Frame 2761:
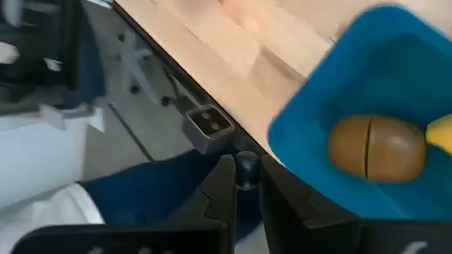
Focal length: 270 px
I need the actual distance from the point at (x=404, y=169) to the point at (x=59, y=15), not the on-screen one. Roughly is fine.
68 centimetres
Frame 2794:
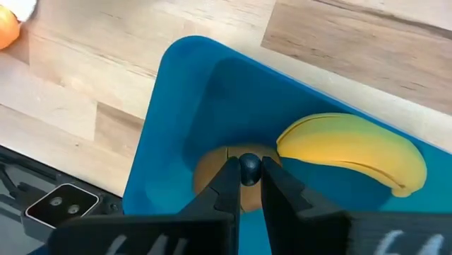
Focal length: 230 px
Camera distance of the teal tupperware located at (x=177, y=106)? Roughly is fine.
15 centimetres
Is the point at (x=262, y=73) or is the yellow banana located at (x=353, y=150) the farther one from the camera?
the point at (x=262, y=73)
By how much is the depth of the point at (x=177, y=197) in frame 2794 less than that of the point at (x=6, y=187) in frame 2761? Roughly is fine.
260 centimetres
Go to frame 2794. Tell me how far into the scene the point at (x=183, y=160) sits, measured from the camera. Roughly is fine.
20 centimetres
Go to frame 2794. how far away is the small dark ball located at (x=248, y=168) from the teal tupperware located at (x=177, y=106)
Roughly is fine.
7 centimetres
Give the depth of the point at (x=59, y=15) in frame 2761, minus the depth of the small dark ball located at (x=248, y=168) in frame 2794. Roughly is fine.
47 centimetres
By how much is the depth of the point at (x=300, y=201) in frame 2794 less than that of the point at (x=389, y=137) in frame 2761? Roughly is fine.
11 centimetres
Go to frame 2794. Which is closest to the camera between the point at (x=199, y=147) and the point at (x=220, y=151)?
the point at (x=220, y=151)
